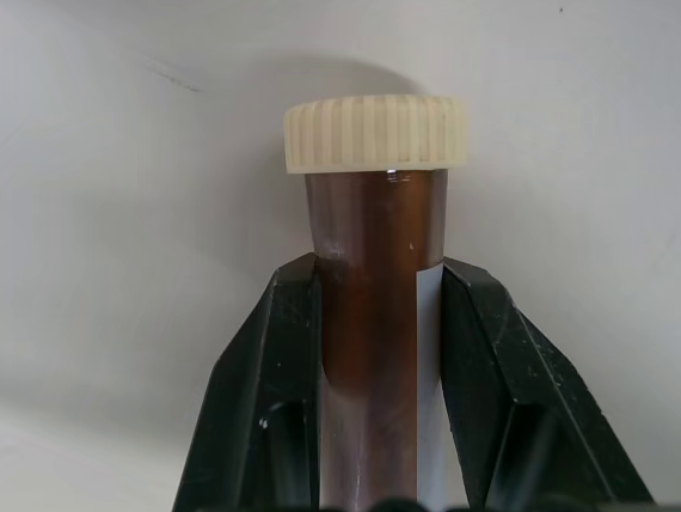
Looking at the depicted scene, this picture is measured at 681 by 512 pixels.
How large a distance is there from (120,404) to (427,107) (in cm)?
9.9

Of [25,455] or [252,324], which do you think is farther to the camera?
[25,455]

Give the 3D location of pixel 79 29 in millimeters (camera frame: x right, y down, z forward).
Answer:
(-55, -47, 96)

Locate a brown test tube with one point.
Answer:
(374, 317)

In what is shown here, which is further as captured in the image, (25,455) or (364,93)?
(25,455)

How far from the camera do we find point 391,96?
71mm

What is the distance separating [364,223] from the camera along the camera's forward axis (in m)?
0.077

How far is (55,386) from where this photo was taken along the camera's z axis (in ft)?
0.377

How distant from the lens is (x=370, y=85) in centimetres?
9.6

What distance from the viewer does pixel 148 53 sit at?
0.318ft

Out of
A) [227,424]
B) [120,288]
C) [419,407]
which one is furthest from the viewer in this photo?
[120,288]

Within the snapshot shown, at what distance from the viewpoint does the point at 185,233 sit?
0.342 feet

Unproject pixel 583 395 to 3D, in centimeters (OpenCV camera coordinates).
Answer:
(3.3, 1.9, 6.4)

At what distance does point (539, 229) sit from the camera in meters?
0.102

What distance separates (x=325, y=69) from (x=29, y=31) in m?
0.063

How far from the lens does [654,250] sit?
0.104 m

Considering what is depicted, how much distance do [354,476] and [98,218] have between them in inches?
3.04

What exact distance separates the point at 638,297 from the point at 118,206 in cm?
11.8
